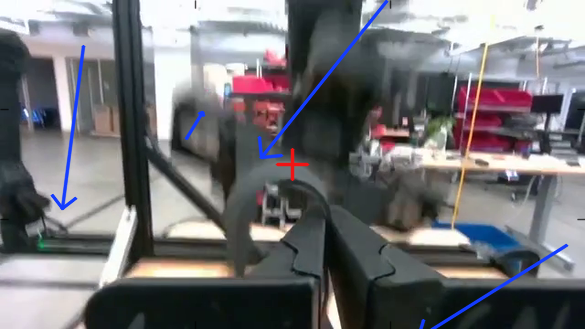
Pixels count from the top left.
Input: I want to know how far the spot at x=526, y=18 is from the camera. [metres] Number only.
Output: 3.87
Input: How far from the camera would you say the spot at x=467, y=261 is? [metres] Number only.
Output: 0.59
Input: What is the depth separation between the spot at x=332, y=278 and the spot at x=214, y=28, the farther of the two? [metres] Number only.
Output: 4.52
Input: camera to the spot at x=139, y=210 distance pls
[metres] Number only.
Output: 0.55
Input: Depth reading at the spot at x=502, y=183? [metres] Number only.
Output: 4.05
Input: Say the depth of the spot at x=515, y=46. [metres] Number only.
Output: 3.96
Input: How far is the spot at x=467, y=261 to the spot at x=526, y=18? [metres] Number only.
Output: 4.76
